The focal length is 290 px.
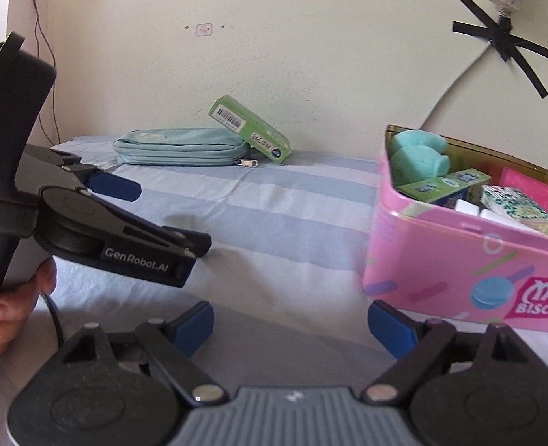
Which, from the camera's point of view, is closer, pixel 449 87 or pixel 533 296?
pixel 533 296

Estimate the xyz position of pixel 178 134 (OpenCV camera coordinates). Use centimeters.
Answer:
(-15.4, -14.1, 44.1)

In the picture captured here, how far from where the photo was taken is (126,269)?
0.13 m

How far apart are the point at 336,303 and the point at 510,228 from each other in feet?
0.36

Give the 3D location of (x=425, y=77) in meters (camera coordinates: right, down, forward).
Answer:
(0.229, -0.229, 0.373)

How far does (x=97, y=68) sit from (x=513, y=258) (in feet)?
2.66

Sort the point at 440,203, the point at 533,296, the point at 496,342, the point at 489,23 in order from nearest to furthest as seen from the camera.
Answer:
1. the point at 496,342
2. the point at 533,296
3. the point at 440,203
4. the point at 489,23

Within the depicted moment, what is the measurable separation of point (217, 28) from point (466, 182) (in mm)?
466

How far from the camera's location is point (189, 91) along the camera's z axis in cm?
51.4

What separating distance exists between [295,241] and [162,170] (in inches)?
9.31

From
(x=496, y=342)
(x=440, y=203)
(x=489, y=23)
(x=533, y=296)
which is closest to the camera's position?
(x=496, y=342)

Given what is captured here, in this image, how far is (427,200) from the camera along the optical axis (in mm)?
210

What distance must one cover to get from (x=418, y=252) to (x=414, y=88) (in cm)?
36.1

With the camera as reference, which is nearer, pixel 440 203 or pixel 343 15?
pixel 440 203

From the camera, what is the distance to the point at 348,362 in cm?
13.4

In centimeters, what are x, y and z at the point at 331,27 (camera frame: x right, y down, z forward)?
(8.4, -30.8, 38.5)

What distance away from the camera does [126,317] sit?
15.7 centimetres

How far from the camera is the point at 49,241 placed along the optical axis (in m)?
0.10

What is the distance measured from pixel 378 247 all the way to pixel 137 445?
14.9 centimetres

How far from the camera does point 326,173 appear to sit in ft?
1.23

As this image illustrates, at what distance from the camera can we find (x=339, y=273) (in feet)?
0.64

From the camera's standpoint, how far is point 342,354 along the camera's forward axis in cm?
13.9

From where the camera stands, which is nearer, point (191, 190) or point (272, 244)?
point (272, 244)
